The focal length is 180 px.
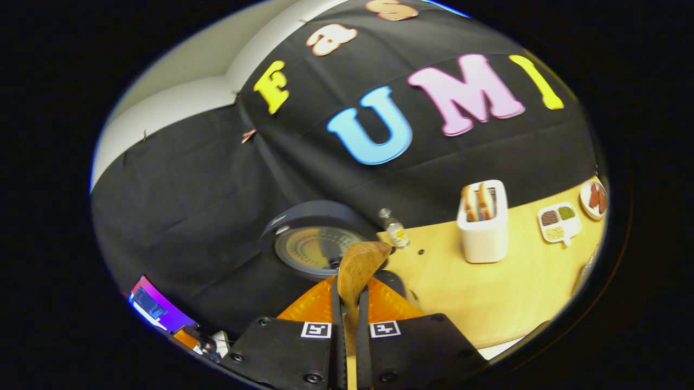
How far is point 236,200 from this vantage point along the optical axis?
777 mm

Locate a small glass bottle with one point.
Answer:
[395, 227]

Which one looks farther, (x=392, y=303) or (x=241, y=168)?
(x=241, y=168)

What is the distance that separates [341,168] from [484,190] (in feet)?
1.908

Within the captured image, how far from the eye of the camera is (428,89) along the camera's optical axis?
1.432 ft

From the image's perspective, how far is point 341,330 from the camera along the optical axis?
61 mm

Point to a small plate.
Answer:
(594, 198)

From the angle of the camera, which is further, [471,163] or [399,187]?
[399,187]

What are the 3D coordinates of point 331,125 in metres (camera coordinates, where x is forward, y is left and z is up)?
(0.678, 0.074, 0.356)

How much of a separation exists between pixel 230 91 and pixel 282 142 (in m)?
0.781

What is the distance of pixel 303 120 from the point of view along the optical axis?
28.18 inches

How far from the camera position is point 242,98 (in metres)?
0.794

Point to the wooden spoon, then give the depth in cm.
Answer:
(359, 262), 10.8 cm

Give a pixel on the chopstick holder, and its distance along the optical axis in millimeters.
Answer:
(482, 229), 298 millimeters

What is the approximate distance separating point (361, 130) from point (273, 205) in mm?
598

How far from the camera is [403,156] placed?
0.618 m

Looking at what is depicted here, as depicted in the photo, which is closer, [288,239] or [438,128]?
[288,239]

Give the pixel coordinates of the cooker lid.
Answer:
(317,244)

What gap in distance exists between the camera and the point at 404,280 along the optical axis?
0.468 m

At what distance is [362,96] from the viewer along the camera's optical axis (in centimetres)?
55.3

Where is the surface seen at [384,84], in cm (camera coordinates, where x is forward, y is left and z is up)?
(49.3, -13.1, 47.5)

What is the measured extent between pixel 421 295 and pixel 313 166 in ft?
2.358
